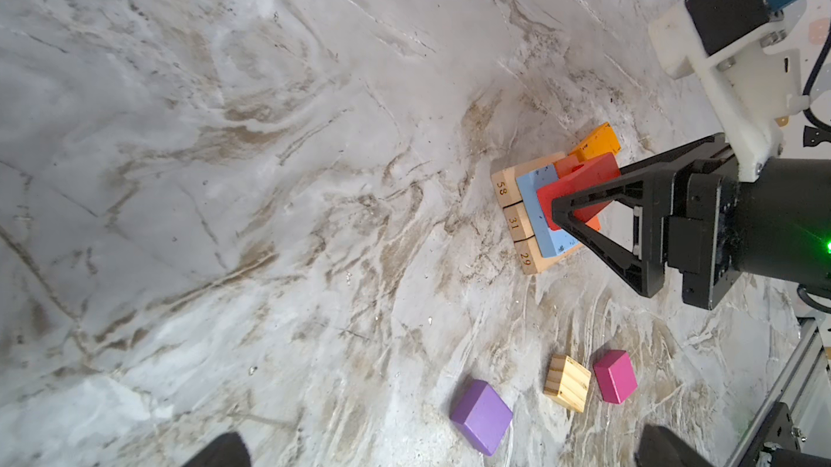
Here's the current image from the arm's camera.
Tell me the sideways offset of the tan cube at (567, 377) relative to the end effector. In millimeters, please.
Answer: About 90 mm to the right.
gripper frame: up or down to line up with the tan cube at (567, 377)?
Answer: In the gripper's frame, the vertical direction toward the tan cube at (567, 377) is down.
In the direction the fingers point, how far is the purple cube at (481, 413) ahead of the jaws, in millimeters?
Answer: Estimated 111 mm.
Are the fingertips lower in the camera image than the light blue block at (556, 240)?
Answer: Yes.
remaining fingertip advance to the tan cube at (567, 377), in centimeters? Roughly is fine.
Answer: About 15 cm, forward only.
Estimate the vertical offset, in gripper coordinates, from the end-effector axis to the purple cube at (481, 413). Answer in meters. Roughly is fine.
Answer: The up/down offset of the purple cube at (481, 413) from the tool axis, in the tool frame, is 0.12 m down.
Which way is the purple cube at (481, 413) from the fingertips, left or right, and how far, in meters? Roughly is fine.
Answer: From here, 0.02 m to the right.
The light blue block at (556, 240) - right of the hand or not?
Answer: yes
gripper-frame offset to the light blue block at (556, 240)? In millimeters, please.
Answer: You'd move 81 mm to the right, 50 mm down and 194 mm forward.
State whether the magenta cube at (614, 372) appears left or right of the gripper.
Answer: right
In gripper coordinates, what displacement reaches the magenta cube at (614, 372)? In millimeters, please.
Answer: The TCP reaches the magenta cube at (614, 372) after a tool-frame translation of 138 mm to the right, 156 mm down and 179 mm forward.
